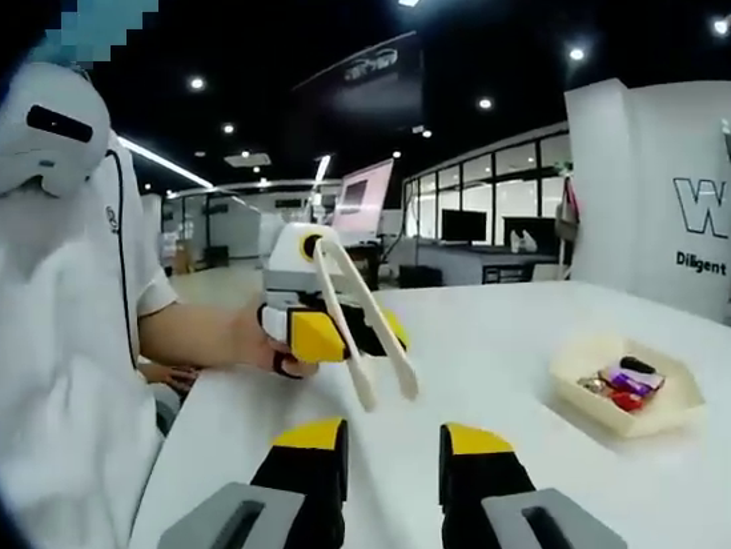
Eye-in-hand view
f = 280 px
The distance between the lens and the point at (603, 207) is 176.1 cm.
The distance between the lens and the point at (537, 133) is 303.3 cm.
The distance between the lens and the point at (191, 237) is 469.8 cm.
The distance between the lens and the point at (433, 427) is 21.1 cm.
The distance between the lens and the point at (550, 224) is 240.5 cm.
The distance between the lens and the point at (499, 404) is 23.3 cm.
